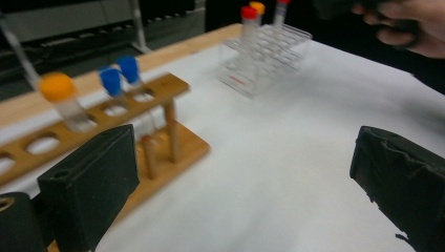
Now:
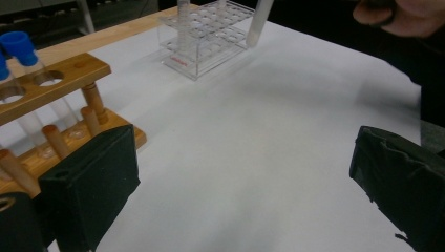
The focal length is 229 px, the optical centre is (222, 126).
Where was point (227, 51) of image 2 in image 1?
[279, 71]
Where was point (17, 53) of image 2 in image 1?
[129, 75]
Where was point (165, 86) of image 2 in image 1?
[223, 102]
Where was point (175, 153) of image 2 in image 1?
[236, 166]
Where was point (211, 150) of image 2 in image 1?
[269, 166]
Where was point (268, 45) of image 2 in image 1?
[319, 66]
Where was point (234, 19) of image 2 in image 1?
[290, 42]
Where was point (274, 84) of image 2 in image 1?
[327, 105]
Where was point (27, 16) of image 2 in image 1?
[91, 32]
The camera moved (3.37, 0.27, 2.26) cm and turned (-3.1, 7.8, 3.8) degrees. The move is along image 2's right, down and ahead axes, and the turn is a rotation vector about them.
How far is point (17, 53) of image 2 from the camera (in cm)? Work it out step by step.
Match in image 1: (129, 75)
Lens distortion: small
Corrected for the turn = (129, 75) rotated by (3.1, -7.8, -3.8) degrees = (85, 66)
Disparity in x = 85 - 17 = 68 px
Pixels from centre = 85 - 222 = -137 px
Depth = (focal length * move right - pixels from centre * move ahead) / disparity = (229 * 3.37 - (-137) * 2.26) / 68 = (771.73 - (-309.62)) / 68 = 1081.35 / 68 = 15.9 cm
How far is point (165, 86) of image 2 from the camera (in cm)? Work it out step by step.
Match in image 1: (223, 102)
Lens distortion: small
Corrected for the turn = (223, 102) rotated by (3.1, -7.8, -3.8) degrees = (190, 90)
Disparity in x = 190 - 165 = 25 px
Pixels from centre = 190 - 222 = -32 px
Depth = (focal length * move right - pixels from centre * move ahead) / disparity = (229 * 3.37 - (-32) * 2.26) / 25 = (771.73 - (-72.32)) / 25 = 844.05 / 25 = 33.8 cm
